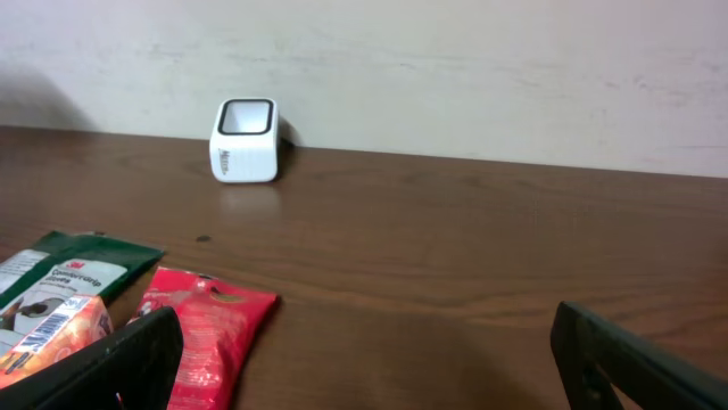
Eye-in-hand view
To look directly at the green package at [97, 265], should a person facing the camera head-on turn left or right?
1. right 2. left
1

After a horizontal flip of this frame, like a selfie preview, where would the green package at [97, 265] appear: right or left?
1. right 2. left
1

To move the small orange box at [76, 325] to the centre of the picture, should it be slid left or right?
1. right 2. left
1

